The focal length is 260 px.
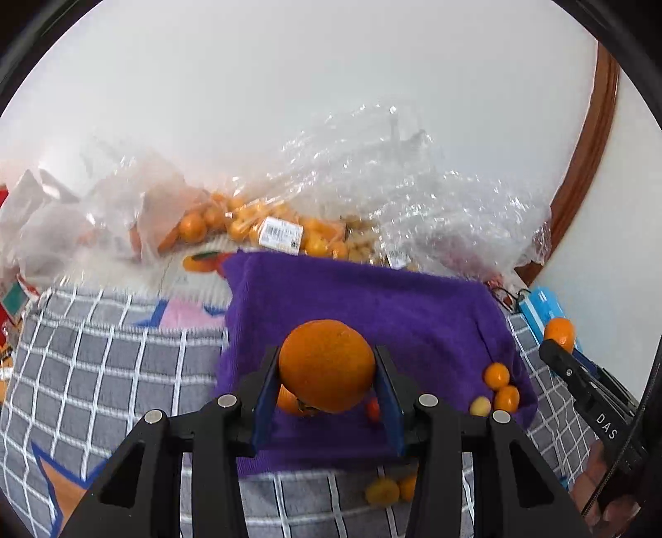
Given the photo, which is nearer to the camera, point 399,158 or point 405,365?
point 405,365

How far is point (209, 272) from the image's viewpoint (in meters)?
0.276

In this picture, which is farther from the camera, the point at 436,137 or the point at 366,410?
the point at 436,137

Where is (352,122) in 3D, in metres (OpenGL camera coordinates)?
(0.029, 0.189, -0.247)

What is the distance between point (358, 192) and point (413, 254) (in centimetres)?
11.2

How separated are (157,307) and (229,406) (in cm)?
21.0

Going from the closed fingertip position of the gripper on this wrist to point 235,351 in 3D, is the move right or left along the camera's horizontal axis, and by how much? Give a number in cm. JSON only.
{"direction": "left", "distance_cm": 7.0}

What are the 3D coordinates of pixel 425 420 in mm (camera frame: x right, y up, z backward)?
(31, -42, -68)

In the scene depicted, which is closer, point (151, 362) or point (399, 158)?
point (151, 362)

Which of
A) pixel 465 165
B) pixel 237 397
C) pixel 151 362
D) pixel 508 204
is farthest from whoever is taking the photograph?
pixel 465 165

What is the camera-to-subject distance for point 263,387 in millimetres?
84

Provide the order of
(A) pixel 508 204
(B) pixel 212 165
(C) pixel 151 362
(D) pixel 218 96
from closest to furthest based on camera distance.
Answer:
(C) pixel 151 362, (A) pixel 508 204, (D) pixel 218 96, (B) pixel 212 165

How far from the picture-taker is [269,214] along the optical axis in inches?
12.53

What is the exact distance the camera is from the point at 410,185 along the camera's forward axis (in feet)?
1.040

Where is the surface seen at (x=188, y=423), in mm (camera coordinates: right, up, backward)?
(-45, -44, -66)

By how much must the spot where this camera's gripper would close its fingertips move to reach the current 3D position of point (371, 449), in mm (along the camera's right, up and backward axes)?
(32, -79, -22)

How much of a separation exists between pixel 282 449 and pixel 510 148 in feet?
1.907

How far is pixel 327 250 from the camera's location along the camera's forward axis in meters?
0.314

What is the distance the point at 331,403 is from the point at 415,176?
0.319 metres

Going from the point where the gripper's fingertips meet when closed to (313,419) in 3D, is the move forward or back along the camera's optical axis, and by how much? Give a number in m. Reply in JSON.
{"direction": "forward", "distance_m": 0.057}

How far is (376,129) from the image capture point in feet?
0.826

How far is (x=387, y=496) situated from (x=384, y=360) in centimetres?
13.0

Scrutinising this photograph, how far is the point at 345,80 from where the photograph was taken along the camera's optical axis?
0.268m

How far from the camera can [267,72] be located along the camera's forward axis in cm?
24.5

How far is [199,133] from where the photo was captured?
0.945ft

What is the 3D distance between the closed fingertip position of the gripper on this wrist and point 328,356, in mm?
35
